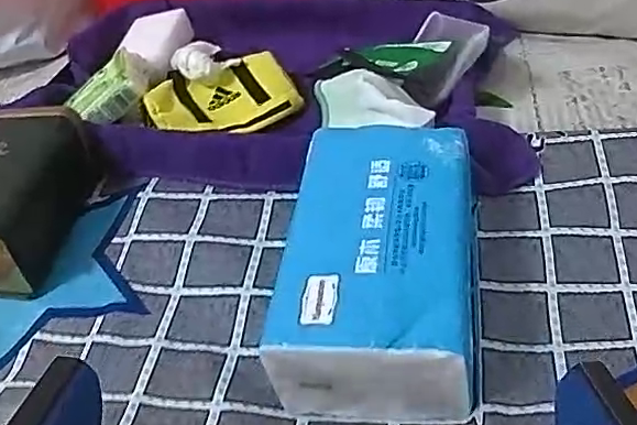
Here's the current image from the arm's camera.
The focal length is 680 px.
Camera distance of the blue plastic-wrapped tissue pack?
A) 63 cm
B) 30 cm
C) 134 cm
B
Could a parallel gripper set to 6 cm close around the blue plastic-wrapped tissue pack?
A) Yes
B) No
B
